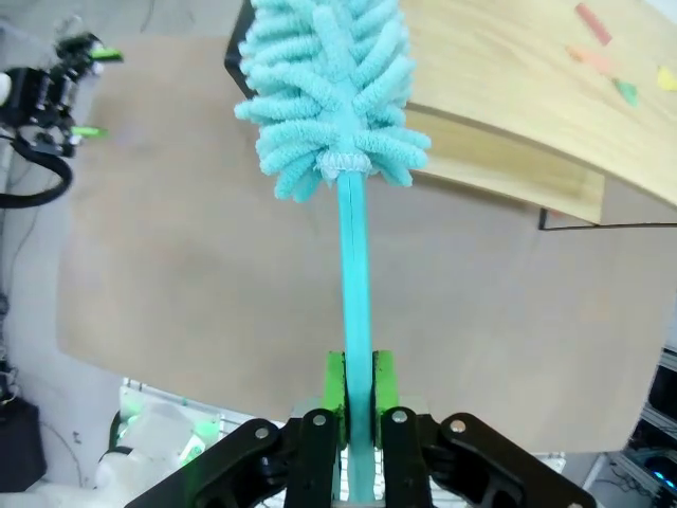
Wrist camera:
### which one closer to camera, pixel (86,206) or the duster at (327,95)?
The duster at (327,95).

### What's the depth of pixel (162,469) in this frame?
57.9 centimeters.

### How far off is pixel (110,416) from whoever took this picture?
149.6 centimeters.

### Is pixel (93,218) further back in the scene than pixel (54,405)?
Nope.

### Compute the depth of pixel (69,421) in camera coordinates.
150.2 centimeters.

### Pixel (162,469) to the duster at (327,95), how far?
70.9 centimeters.

### Depth to pixel (32,295), please.
145.0 centimeters.

